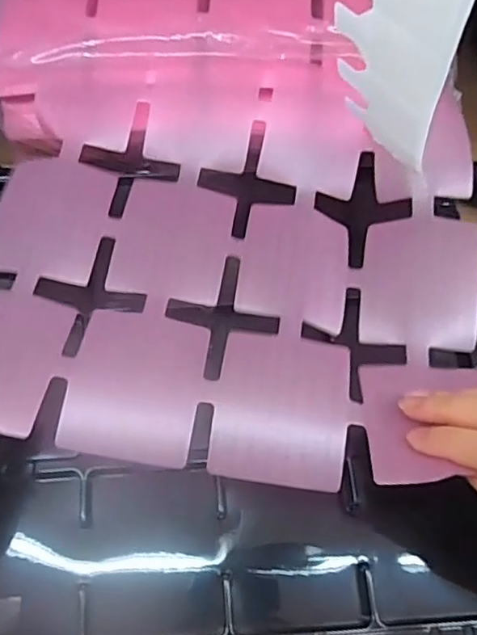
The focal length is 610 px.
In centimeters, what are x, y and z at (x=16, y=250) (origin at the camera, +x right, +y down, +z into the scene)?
(-14.0, -4.3, 38.0)

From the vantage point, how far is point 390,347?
1.242 feet

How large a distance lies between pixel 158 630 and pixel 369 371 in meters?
0.195

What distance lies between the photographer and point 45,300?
1.200 ft

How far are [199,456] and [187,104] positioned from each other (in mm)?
244

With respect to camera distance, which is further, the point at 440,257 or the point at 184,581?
the point at 440,257

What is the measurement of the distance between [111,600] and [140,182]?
0.265 m

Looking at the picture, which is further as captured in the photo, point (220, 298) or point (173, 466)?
point (220, 298)

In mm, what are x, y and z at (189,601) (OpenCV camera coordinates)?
(-29, 167, 354)

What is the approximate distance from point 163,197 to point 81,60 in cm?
11.5

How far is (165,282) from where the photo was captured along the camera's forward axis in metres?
0.379

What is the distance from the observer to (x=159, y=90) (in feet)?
1.396

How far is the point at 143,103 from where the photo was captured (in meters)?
0.426

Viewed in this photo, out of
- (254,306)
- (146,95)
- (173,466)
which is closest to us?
(173,466)

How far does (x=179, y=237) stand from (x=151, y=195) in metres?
0.039

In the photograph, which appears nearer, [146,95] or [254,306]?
[254,306]

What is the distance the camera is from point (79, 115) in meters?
0.423

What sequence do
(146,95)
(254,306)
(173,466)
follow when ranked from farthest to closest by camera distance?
1. (146,95)
2. (254,306)
3. (173,466)

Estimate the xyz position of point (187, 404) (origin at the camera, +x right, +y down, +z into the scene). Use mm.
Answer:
(-28, 48, 336)

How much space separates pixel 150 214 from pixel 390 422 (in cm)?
20.2

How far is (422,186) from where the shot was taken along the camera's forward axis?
0.412 metres

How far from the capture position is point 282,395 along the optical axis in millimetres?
339

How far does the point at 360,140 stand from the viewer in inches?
17.32
